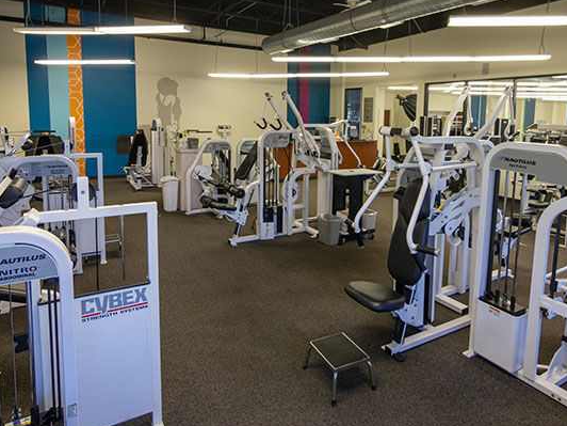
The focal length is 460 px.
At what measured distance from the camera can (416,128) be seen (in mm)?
2903

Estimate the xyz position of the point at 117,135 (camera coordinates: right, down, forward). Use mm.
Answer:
(-4008, -1886, 11277)

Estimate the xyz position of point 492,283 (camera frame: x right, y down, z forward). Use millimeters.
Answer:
(2121, 712, 4506)

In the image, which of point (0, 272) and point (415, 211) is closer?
point (0, 272)

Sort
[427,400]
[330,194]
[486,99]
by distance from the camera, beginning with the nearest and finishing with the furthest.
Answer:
[427,400] < [330,194] < [486,99]

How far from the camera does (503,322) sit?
2.92 metres

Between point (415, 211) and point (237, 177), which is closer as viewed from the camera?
point (415, 211)

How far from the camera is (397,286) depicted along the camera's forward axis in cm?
330

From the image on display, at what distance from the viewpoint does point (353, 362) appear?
111 inches

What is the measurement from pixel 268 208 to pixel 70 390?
4356 mm

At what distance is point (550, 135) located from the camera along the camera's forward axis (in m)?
6.81

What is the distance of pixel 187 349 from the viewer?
11.0 ft

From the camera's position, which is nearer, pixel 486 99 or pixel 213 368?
pixel 213 368

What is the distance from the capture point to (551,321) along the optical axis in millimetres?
3722

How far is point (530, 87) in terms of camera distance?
27.6 ft

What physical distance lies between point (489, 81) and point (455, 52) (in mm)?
1068

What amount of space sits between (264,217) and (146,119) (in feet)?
21.7

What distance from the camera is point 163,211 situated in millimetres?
8092

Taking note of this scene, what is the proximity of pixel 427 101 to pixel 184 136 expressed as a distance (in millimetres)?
5596

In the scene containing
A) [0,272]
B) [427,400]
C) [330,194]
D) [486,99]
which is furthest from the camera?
[486,99]

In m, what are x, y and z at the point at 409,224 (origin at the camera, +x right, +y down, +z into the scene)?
(0.84, 0.08, 2.97)

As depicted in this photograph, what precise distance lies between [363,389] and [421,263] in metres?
0.91

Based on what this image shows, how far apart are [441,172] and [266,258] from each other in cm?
273
